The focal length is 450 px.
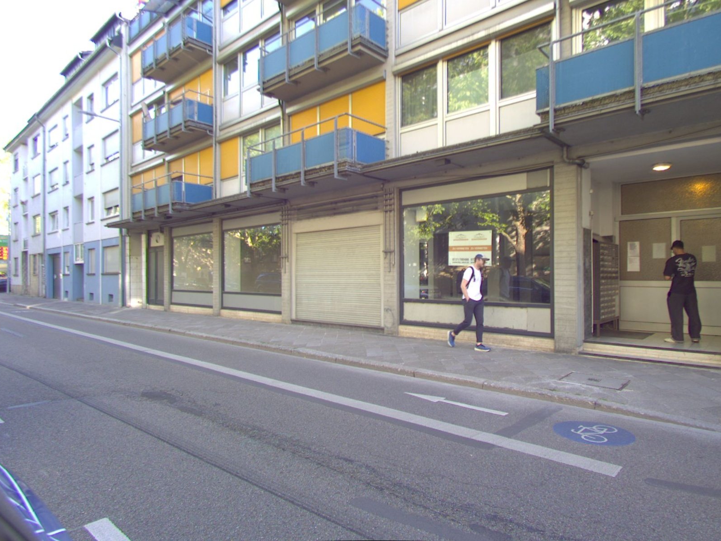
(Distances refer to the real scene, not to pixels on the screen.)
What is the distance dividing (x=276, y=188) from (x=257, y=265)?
10900 mm

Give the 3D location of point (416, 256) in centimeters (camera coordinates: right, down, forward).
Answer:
(135, -33, 1079)

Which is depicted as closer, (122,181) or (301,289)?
(301,289)

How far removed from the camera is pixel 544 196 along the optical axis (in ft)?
29.2

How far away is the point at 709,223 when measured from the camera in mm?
8301

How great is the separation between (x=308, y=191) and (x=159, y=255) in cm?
1046

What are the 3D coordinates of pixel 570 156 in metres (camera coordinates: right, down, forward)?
(3.68, -1.94, 7.74)

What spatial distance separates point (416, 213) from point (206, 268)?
12184mm

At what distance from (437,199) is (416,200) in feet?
1.87

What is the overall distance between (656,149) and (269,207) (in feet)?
32.8

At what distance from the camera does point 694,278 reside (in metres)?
7.37

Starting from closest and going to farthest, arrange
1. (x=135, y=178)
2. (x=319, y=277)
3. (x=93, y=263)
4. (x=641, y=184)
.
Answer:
(x=641, y=184) < (x=319, y=277) < (x=135, y=178) < (x=93, y=263)

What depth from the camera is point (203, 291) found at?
64.7 feet

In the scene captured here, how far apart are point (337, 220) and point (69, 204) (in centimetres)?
2382

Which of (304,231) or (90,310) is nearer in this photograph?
(304,231)

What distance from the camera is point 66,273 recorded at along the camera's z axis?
95.8 ft

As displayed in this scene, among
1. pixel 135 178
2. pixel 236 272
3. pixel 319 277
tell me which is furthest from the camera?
pixel 135 178

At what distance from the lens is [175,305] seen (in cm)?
1853

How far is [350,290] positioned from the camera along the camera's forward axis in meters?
11.5

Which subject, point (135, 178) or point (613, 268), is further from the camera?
point (135, 178)

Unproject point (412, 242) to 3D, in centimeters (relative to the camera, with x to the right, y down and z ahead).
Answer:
(126, -65, 1072)

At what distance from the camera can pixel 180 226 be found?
18007 millimetres

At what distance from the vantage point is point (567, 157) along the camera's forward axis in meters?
7.69
